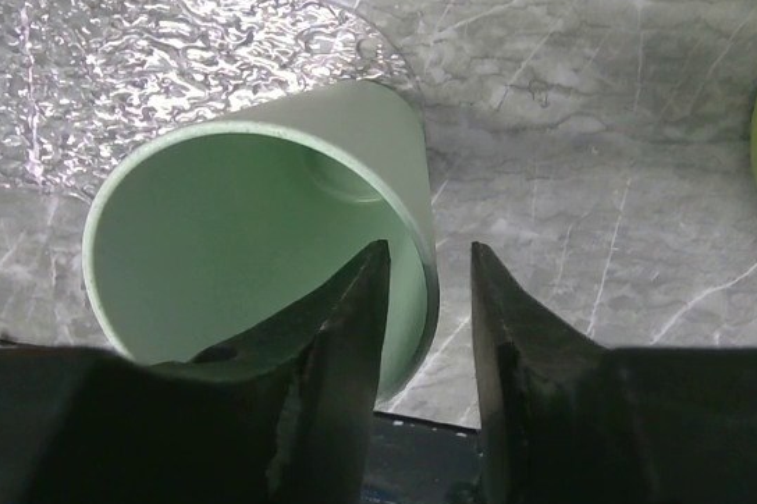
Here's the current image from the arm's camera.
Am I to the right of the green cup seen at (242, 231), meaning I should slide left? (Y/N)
Y

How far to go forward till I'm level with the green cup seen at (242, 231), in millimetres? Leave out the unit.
27

